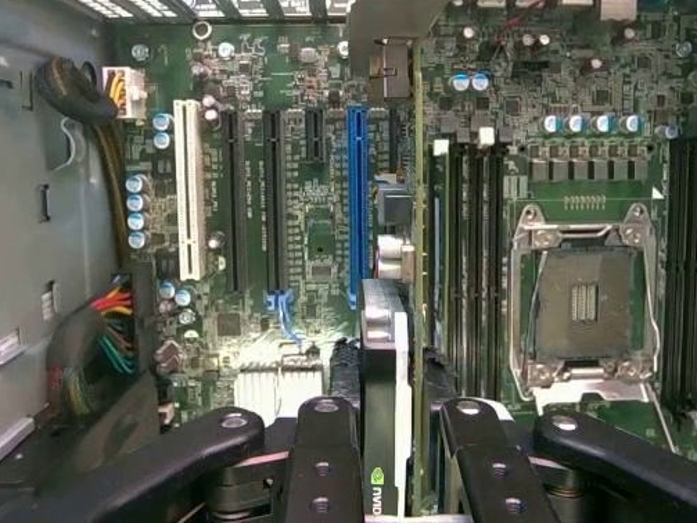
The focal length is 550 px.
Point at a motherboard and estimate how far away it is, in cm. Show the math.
Position in the image: (270, 172)
Edges: (130, 229), (679, 229)
Size in pixels = 679 - 130 = 549 px
Physical size ≈ 27.4 cm
Depth = focal length × physical size / size in pixels = 550 × 27.4 / 549 = 27.4 cm
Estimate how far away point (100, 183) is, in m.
0.260
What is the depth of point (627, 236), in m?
0.274
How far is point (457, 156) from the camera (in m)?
0.262
